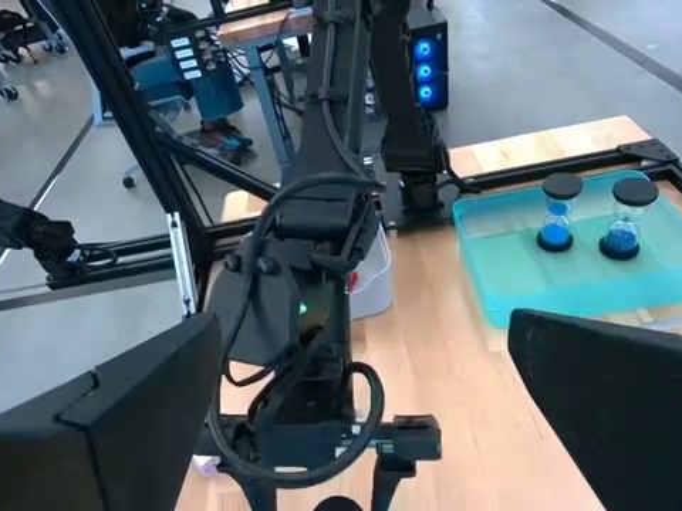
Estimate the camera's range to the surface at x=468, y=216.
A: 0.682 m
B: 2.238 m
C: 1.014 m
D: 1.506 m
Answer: A
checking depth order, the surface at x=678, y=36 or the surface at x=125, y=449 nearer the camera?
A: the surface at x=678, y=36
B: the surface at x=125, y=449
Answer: B
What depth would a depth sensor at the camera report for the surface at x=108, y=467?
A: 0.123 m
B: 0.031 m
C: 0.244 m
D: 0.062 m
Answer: D
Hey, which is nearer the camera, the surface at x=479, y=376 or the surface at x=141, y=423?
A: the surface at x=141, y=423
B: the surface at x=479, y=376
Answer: A
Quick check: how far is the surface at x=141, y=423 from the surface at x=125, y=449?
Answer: 0.005 m
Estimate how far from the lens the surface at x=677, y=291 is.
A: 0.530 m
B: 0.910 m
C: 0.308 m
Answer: A
